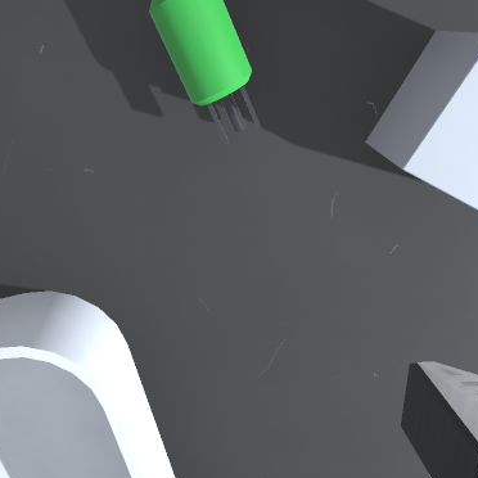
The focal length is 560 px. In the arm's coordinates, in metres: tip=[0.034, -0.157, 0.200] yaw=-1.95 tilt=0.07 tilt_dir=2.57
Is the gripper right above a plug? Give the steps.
Plug: at (206, 54)
Spot straight below the gripper: (183, 204)
Gap right in the image ≈ 0.010 m
Gap up in the image ≈ 0.059 m
Image right, in the arm's axes = (cos(yaw), sin(yaw)) = (cos(-1.95), sin(-1.95)) = (-0.370, -0.929)
Image up, in the arm's axes = (-sin(yaw), cos(yaw)) = (0.929, -0.370)
Move = gap right × image right + gap up × image up = 0.010 × (-0.370, -0.929) + 0.059 × (0.929, -0.370) = (0.051, -0.031) m
New position = tip + move = (0.034, -0.157) + (0.051, -0.031) = (0.085, -0.188) m
Distance to move = √(0.051² + (-0.031)²) = 0.060 m
Lined up (within 0.02 m)? 0.060 ≥ 0.02, so no
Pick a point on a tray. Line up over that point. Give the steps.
Tray: at (14, 428)
Spot straight below the gripper: (183, 204)
Gap right in the image ≈ -0.092 m
Gap up in the image ≈ -0.116 m
Image right, in the arm's axes = (cos(yaw), sin(yaw)) = (cos(-1.95), sin(-1.95)) = (-0.370, -0.929)
Image up, in the arm's axes = (-sin(yaw), cos(yaw)) = (0.929, -0.370)
Move = gap right × image right + gap up × image up = -0.092 × (-0.370, -0.929) + (-0.116) × (0.929, -0.370) = (-0.074, 0.128) m
New position = tip + move = (0.034, -0.157) + (-0.074, 0.128) = (-0.040, -0.029) m
Distance to move = √((-0.074)² + 0.128²) = 0.148 m
Lined up to begin with (within 0.02 m)? 0.148 ≥ 0.02, so no
